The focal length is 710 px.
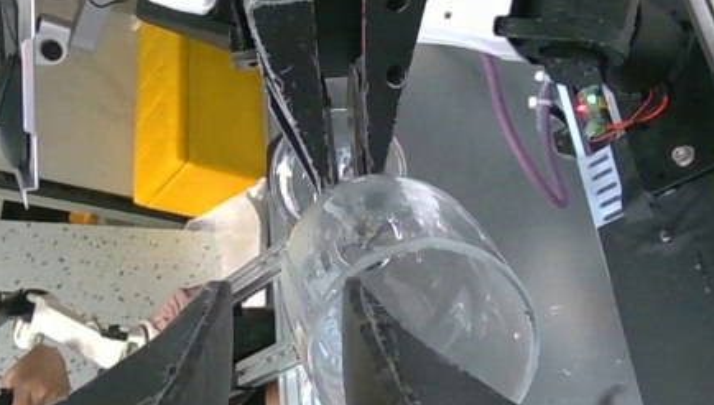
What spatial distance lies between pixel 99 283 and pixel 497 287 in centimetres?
250.4

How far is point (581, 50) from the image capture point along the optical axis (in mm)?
452

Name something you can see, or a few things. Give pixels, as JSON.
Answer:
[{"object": "glass", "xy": [412, 280]}]

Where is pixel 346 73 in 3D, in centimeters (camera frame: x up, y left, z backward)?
(4.7, 0.5, -25.8)

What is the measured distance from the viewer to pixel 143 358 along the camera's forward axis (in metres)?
0.095

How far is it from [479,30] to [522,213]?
0.654 feet

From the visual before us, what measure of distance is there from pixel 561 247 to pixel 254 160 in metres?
2.109

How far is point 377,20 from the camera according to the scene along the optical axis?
237 mm

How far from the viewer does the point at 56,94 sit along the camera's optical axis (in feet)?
8.777

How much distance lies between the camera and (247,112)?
2.652m

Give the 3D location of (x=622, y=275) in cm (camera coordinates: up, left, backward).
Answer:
(-5.2, -18.8, -52.5)

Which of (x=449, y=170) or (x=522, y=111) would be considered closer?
(x=522, y=111)

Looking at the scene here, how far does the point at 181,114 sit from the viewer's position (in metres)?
2.498

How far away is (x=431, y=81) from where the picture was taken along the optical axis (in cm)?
74.0

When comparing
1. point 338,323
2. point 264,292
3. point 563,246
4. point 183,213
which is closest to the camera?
point 338,323

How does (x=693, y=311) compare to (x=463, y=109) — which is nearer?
(x=693, y=311)

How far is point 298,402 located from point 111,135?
2214 mm

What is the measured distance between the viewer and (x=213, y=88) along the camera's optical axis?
102.45 inches
